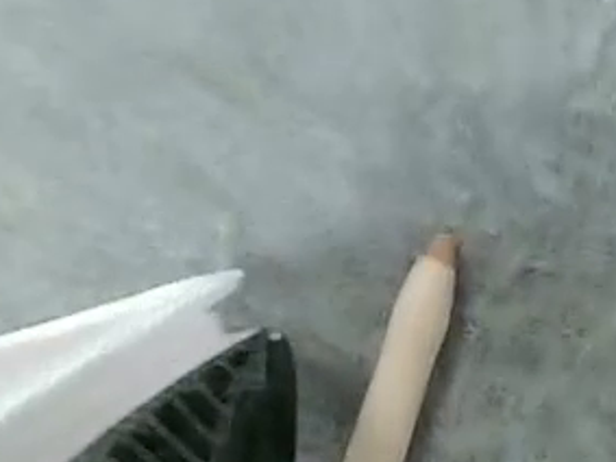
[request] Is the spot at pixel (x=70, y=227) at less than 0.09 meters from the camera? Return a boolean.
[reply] false
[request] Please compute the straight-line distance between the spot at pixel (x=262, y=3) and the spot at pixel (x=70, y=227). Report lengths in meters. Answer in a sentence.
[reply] Going straight from the spot at pixel (x=262, y=3) to the spot at pixel (x=70, y=227) covers 0.064 meters.
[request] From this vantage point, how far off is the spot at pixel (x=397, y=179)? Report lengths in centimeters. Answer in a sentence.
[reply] Measured from the camera, the spot at pixel (x=397, y=179) is 19.9 centimeters away.
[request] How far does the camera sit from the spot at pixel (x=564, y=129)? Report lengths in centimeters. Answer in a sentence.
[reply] From the viewpoint of this photo, the spot at pixel (x=564, y=129) is 18.9 centimeters away.
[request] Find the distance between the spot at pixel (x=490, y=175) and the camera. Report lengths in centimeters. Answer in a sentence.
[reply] The estimated depth of the spot at pixel (x=490, y=175) from the camera is 19.3 centimeters.
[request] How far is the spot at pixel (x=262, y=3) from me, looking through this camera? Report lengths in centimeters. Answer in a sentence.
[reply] The spot at pixel (x=262, y=3) lies at roughly 21.1 centimeters from the camera.
